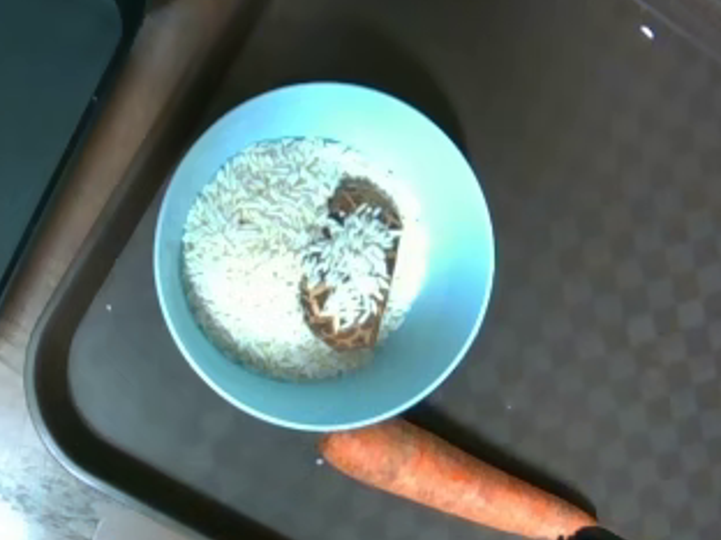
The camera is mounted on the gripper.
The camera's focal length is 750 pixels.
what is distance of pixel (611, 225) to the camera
I'd estimate 34.6 cm.
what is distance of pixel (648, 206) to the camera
I'd estimate 35.0 cm.
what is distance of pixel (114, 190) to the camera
I'd estimate 28.3 cm.
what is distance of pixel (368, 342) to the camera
I'd estimate 29.5 cm.
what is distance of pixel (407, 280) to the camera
I'd estimate 30.1 cm.
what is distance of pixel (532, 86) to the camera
I'd estimate 33.5 cm.
